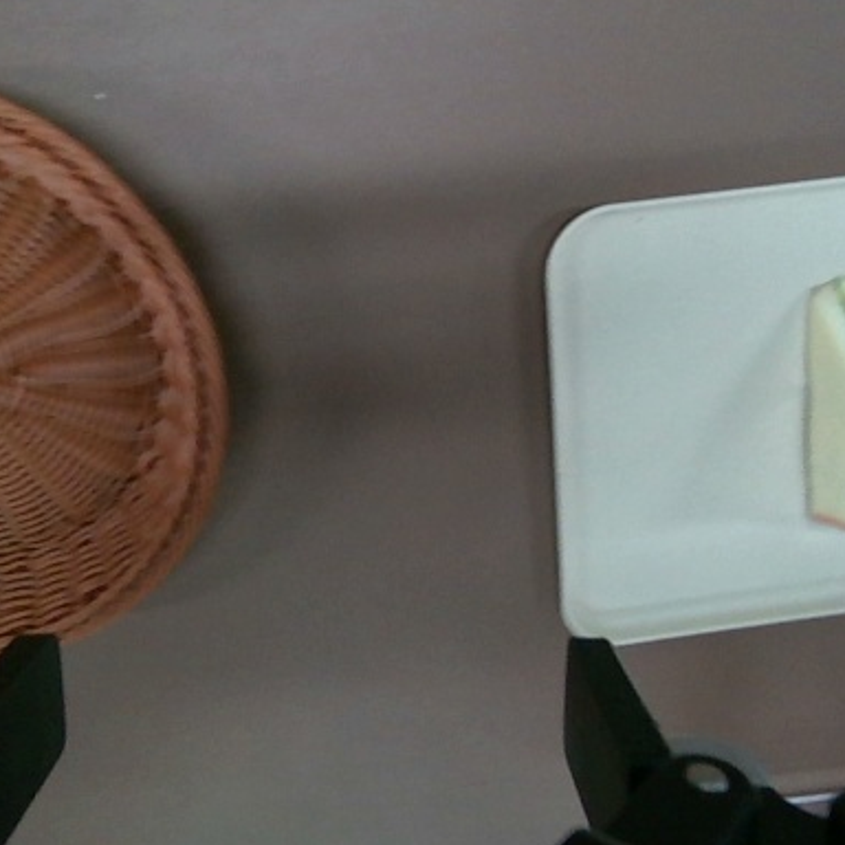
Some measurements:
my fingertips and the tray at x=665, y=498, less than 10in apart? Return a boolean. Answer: False
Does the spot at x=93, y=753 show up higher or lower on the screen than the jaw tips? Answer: Lower
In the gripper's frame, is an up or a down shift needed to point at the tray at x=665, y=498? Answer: Down
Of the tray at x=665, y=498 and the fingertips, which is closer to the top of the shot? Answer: The tray at x=665, y=498
